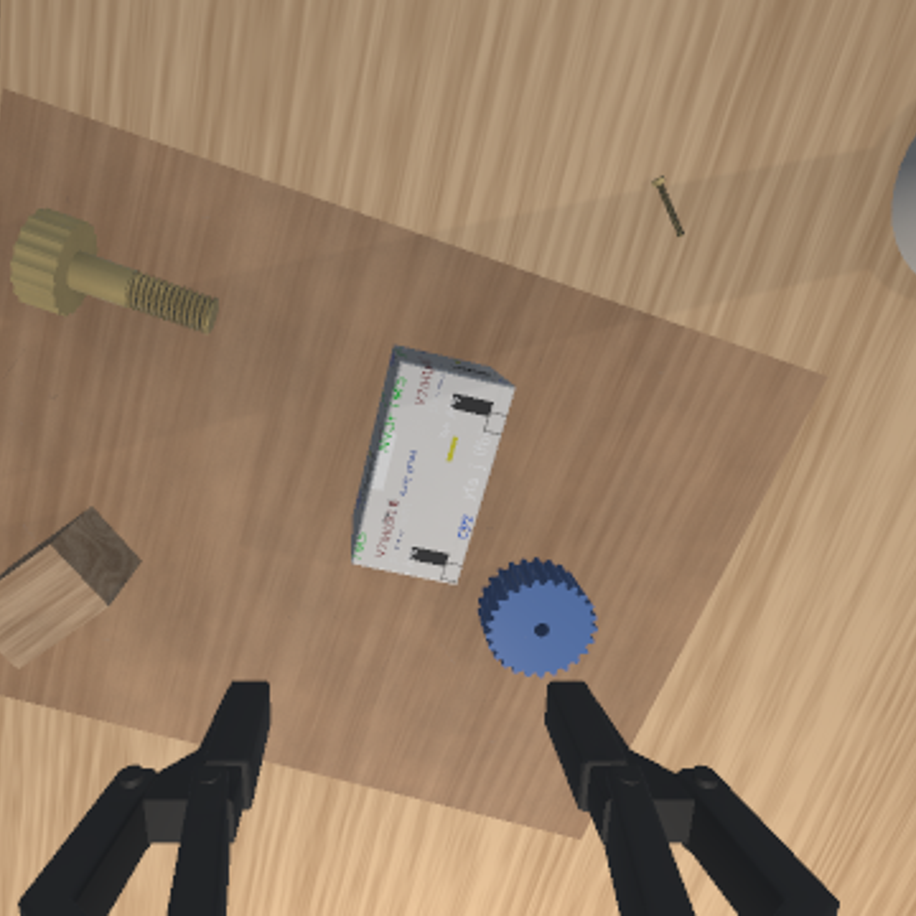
### The bolt at 69,270 - up or down from the gripper axis in the wrist image?
A) up B) down
A

### sideways + vertical offset from gripper axis to the bolt at 667,204
A) left 11.5 centimeters; up 13.2 centimeters B) left 11.5 centimeters; down 13.2 centimeters C) right 11.5 centimeters; down 13.2 centimeters D) right 11.5 centimeters; up 13.2 centimeters
D

### What two moves in the plane normal to the approach direction would put the TCP in line with the box at 428,464?
A) right 1.3 centimeters; up 3.2 centimeters B) right 1.3 centimeters; down 3.2 centimeters
A

### How far are you from the block at 52,589? Measure from the fingertips.
A) 36.2 centimeters B) 9.0 centimeters C) 18.1 centimeters
C

### how far is the hand from the gear at 535,617 at the finger tips
A) 51.8 centimeters B) 15.7 centimeters C) 28.5 centimeters
B

### Which way must you shift to be aligned with the bolt at 69,270: left or right?
A) left B) right
A

